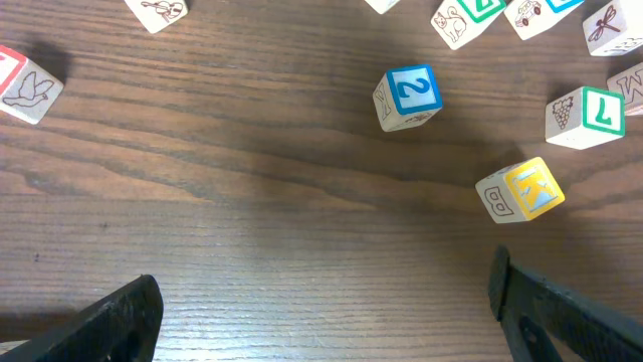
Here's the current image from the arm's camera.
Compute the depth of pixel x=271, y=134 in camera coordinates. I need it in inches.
8.3 in
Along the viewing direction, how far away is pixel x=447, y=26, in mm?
229 mm
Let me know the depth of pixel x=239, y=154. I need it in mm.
206 mm
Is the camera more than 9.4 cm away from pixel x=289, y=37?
yes
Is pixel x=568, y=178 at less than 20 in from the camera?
yes
